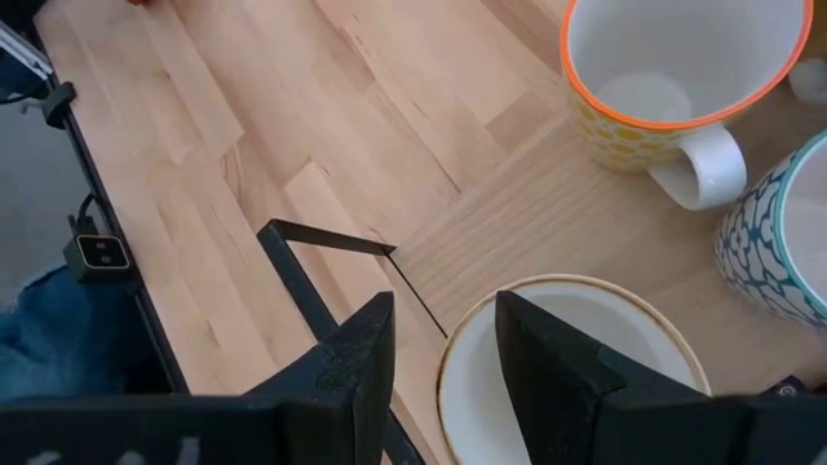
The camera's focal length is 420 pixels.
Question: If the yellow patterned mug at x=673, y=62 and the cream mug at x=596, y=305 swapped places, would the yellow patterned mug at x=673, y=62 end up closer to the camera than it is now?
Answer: Yes

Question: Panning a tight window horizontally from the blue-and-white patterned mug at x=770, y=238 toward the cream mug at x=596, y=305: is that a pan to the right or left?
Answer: Left

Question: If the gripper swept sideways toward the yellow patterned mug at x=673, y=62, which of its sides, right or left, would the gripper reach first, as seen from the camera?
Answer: Left

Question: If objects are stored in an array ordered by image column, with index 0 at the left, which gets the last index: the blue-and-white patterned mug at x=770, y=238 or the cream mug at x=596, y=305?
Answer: The blue-and-white patterned mug

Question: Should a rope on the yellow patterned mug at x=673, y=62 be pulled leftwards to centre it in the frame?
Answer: Yes

